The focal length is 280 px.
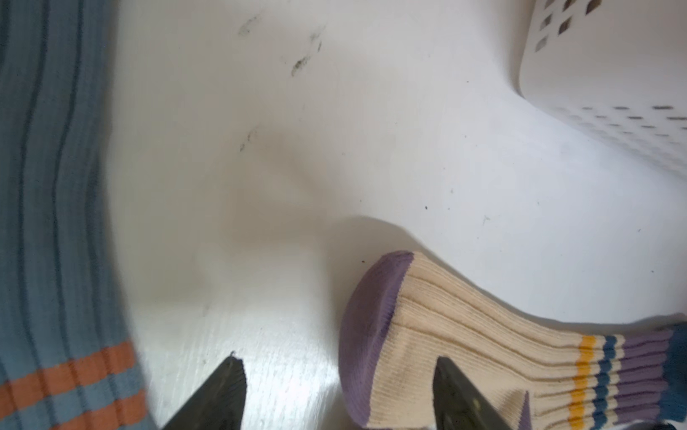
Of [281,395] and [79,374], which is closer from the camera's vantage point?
[79,374]

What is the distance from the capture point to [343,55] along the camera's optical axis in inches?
5.09

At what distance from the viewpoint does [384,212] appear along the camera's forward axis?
5.61 inches

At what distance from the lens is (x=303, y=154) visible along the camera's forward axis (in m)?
0.127

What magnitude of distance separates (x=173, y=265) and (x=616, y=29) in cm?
18.6

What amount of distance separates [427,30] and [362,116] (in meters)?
0.055

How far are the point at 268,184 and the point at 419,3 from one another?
0.112 meters

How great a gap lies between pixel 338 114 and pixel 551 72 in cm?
9.9

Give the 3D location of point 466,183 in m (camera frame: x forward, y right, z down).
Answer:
(0.157, 0.067, -0.017)

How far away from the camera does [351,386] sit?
0.405 feet

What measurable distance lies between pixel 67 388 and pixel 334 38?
16.7 cm

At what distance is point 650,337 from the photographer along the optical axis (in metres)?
0.212

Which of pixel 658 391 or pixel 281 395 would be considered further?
pixel 658 391

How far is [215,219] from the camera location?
118 millimetres

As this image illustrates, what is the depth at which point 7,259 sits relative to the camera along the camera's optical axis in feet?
0.300

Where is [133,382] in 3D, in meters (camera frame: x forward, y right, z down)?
(0.109, -0.082, 0.061)

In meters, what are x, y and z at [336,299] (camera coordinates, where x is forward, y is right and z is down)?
(0.138, -0.004, 0.038)

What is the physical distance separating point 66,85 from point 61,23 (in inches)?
0.76

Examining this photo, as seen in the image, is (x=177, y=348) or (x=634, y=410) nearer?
(x=177, y=348)

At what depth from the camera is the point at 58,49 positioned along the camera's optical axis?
9.3 centimetres

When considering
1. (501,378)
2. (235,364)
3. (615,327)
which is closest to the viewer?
(235,364)

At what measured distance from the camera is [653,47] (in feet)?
0.294

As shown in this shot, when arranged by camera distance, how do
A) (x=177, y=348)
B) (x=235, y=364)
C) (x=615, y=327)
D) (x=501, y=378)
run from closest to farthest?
(x=235, y=364), (x=177, y=348), (x=501, y=378), (x=615, y=327)
